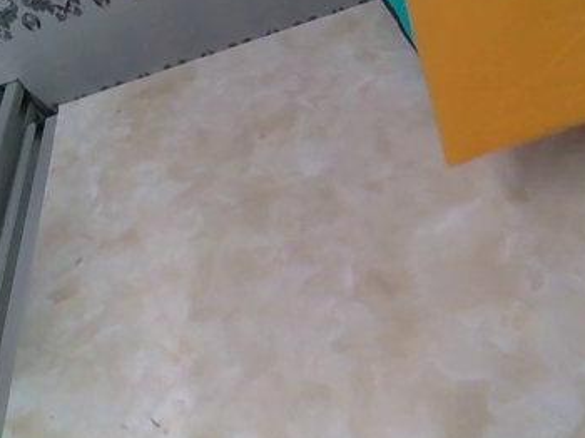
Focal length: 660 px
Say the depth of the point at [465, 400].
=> about 25.5 cm
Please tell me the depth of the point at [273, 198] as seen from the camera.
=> about 37.9 cm
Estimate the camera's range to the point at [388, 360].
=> about 28.0 cm
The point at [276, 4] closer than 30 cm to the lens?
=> no
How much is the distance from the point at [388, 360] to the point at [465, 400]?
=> about 3.9 cm
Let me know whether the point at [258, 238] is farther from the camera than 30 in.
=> no
